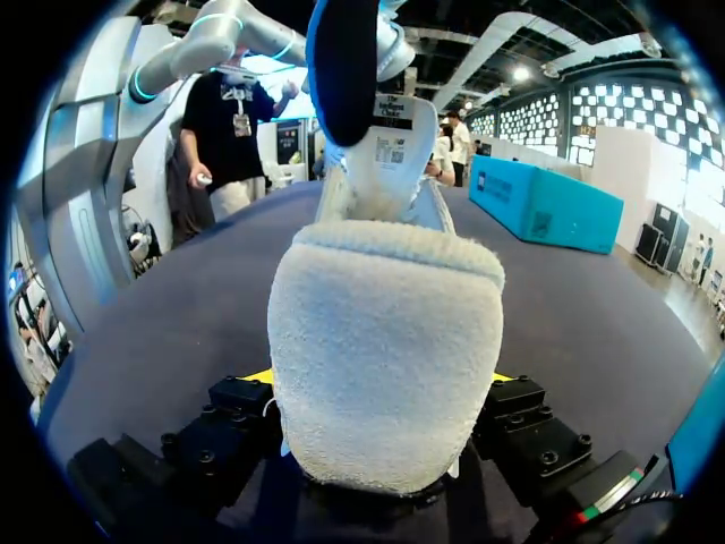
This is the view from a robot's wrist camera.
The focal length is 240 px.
camera range to the point at <531, 346> - 16.7 centimetres
closer: the point at <571, 323> or the teal box at <544, 204> - the point at <571, 323>
the point at <513, 392> distance from the teal box at <544, 204> - 40.8 centimetres
distance from camera to the point at <557, 145> - 423.3 centimetres
lens-to-point at <273, 214> distance - 47.7 centimetres
